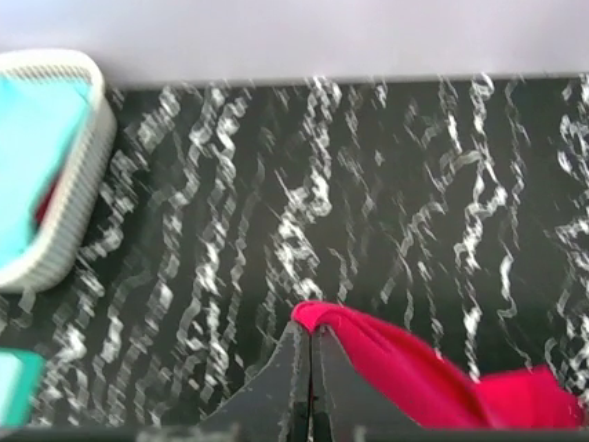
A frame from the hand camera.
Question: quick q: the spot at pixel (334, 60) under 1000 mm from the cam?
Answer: Yes

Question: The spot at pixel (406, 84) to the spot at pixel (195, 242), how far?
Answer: 35.7 cm

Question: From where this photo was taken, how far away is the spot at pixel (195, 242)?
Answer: 70.7 cm

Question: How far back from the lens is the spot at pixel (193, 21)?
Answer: 72.9 cm

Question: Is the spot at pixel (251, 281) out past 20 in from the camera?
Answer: Yes

